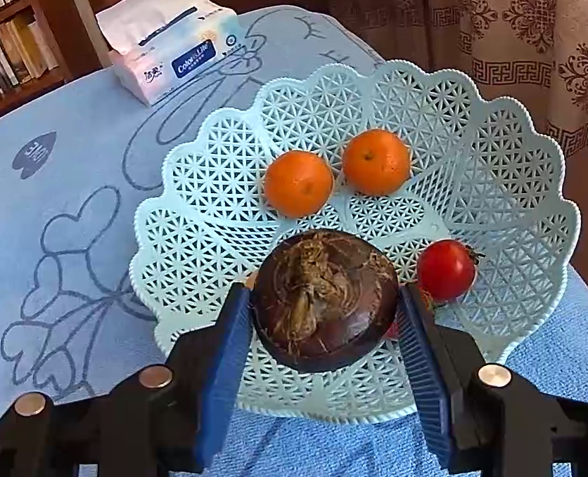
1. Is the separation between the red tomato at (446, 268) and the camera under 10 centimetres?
nope
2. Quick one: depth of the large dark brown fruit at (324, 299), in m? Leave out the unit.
0.110
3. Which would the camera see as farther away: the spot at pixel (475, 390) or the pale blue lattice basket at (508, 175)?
pale blue lattice basket at (508, 175)
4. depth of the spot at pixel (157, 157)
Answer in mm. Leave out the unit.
338
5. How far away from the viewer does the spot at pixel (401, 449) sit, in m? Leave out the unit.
0.168
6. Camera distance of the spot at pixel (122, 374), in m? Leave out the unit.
0.223
